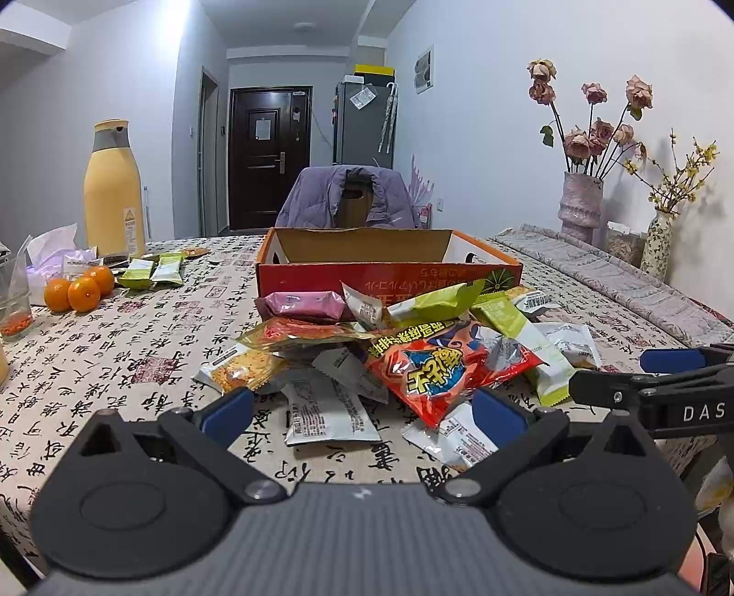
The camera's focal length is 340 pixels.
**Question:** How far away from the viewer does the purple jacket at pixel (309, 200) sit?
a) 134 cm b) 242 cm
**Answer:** a

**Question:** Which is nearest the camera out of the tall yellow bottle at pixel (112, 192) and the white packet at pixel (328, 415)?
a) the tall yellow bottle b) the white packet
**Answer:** b

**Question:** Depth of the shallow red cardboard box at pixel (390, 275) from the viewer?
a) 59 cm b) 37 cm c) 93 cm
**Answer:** b

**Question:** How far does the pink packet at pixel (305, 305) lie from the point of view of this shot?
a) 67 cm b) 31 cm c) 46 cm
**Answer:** b

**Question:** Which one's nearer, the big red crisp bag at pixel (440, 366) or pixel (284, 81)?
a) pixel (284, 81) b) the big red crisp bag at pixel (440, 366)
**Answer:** b

